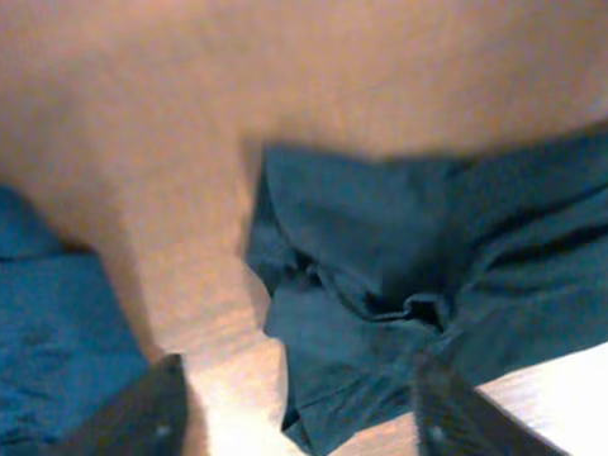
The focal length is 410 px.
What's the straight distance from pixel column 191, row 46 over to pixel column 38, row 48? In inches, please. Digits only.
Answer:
5.2
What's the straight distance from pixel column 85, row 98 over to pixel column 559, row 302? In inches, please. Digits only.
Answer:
16.1
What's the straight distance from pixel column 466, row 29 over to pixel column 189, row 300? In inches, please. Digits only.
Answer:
12.0
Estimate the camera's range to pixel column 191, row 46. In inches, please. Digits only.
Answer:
13.0
